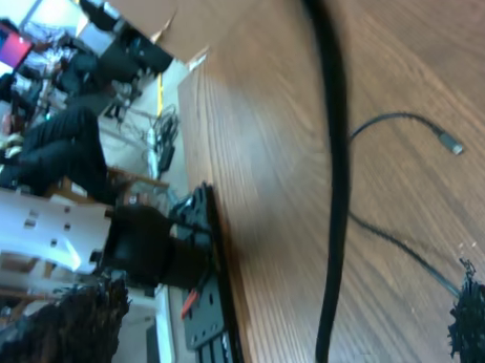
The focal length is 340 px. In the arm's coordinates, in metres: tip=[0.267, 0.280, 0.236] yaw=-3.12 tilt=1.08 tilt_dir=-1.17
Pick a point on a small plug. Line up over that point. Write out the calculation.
Small plug: at (448, 142)
Spot straight below the gripper: (470, 347)
Offset right in the image ≈ 0.024 m (measured parallel to the ground, though from here the point appears left of the landing spot)
Offset up in the image ≈ 0.190 m
Image right, in the arm's axes = (cos(yaw), sin(yaw)) = (cos(-3.12), sin(-3.12)) = (-1.000, -0.022)
Image up, in the arm's axes = (-sin(yaw), cos(yaw)) = (0.022, -1.000)
Move = offset right × image right + offset up × image up = 0.024 × (-1.000, -0.022) + 0.190 × (0.022, -1.000) = (-0.020, -0.191) m
Goal = tip + move = (0.267, 0.280) + (-0.020, -0.191) = (0.247, 0.089) m
Length of the move = √((-0.020)² + (-0.191)²) = 0.192 m
Lined up to begin with (within 0.02 m)? 0.192 ≥ 0.02, so no
